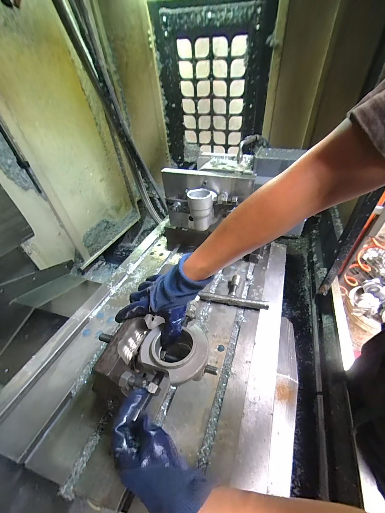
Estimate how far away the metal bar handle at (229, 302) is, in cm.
64.8
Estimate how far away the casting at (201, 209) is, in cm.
63.9
